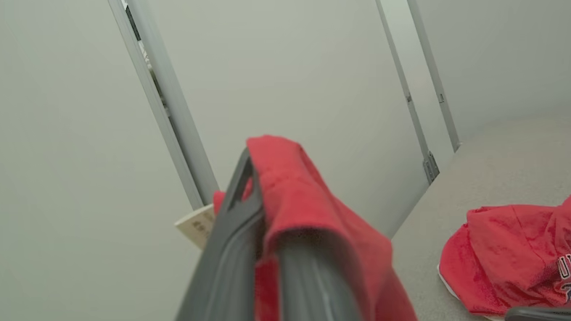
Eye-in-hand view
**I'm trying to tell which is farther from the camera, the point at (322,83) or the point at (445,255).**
The point at (322,83).

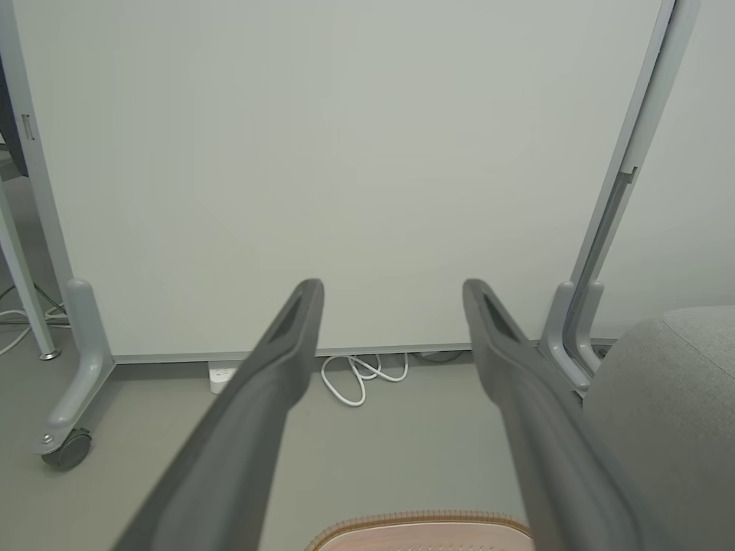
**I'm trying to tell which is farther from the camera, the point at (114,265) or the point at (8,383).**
The point at (8,383).

